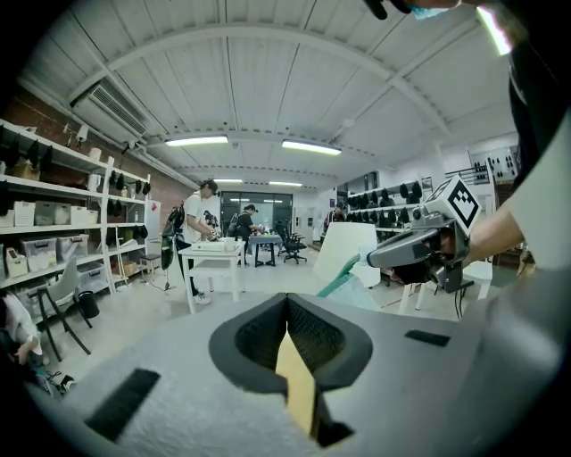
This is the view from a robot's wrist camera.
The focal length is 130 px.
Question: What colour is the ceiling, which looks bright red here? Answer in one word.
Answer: White

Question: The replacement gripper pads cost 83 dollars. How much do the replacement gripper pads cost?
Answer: 83 dollars

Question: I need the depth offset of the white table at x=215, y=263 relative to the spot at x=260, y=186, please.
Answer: -11.3 feet

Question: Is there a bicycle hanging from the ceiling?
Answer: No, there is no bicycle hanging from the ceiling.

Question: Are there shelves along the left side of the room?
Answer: Yes, there are shelves along the left side.

